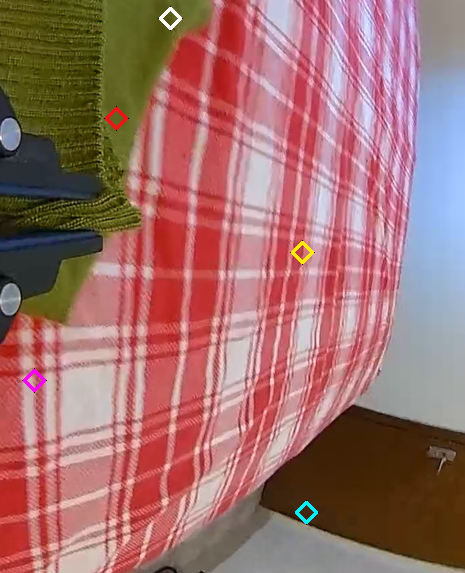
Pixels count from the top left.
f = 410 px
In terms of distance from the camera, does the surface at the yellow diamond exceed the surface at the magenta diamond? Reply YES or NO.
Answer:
YES.
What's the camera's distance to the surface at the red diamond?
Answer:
19.3 centimetres.
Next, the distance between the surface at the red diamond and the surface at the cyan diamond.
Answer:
258.1 centimetres.
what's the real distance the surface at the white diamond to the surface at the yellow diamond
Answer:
29.9 centimetres.
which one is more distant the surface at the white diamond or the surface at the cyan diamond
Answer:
The surface at the cyan diamond.
